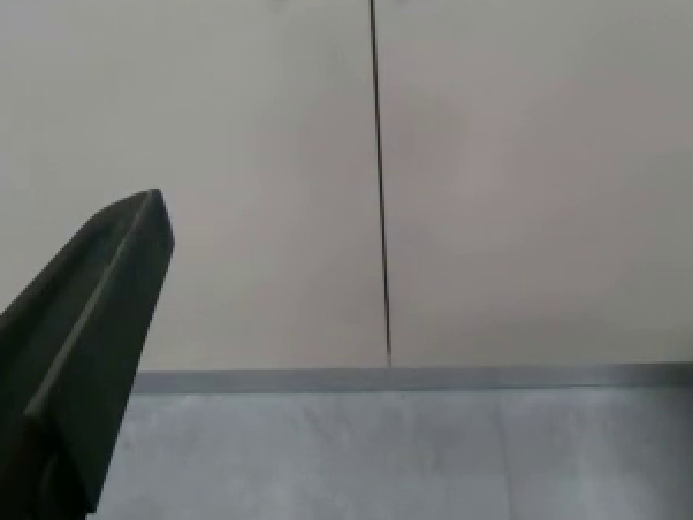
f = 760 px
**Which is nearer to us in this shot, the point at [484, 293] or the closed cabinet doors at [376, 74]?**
the closed cabinet doors at [376, 74]

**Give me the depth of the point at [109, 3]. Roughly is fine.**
55 cm

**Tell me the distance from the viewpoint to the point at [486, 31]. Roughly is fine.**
54 cm

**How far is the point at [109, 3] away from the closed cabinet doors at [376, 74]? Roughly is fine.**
20 cm

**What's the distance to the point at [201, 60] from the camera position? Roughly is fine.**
58 cm

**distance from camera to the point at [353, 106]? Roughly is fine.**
60 cm

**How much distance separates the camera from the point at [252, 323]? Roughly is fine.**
78 cm

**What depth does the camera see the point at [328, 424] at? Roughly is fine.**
84 cm

